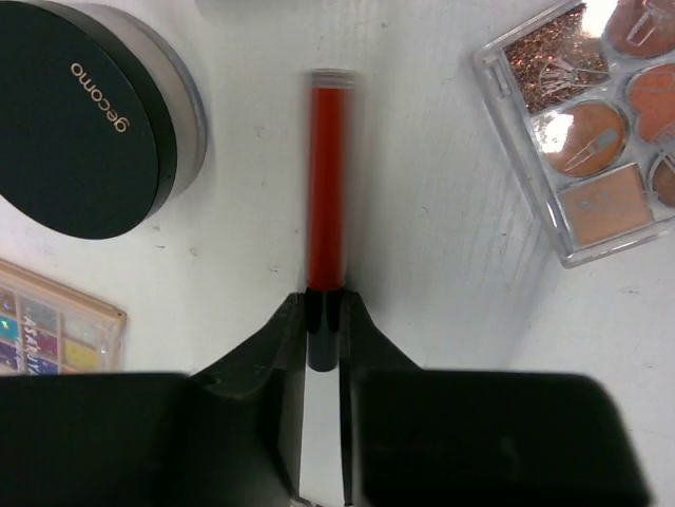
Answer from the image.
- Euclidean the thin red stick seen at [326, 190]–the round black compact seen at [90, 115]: 6.4 centimeters
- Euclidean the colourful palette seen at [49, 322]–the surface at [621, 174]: 22.5 centimeters
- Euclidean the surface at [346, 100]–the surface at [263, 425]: 8.3 centimeters
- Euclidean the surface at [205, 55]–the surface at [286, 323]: 7.9 centimeters
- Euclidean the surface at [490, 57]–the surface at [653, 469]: 17.4 centimeters
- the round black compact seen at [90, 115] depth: 10.3 centimeters
